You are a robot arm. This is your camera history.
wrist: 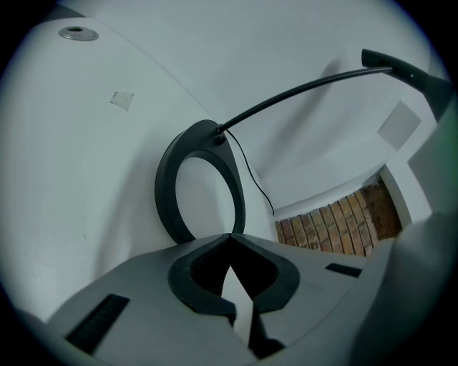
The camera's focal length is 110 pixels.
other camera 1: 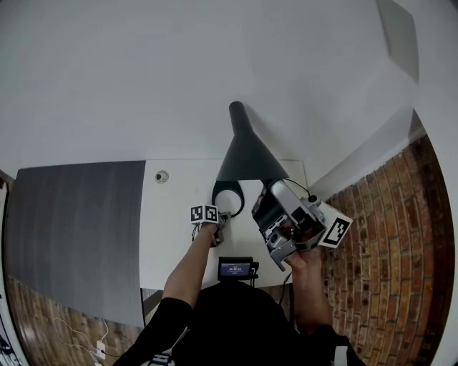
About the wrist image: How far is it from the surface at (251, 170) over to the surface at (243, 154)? 8.2 centimeters
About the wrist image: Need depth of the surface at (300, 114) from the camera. 22.7 centimeters
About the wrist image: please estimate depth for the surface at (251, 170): 35.8 centimeters
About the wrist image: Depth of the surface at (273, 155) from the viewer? 34.9 centimeters
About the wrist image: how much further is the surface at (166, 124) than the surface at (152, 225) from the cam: 4.0 centimeters
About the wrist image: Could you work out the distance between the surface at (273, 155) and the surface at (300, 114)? 15.4 centimeters
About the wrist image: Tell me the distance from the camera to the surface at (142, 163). 7.4 centimeters
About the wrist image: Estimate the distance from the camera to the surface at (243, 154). 29.6 centimeters
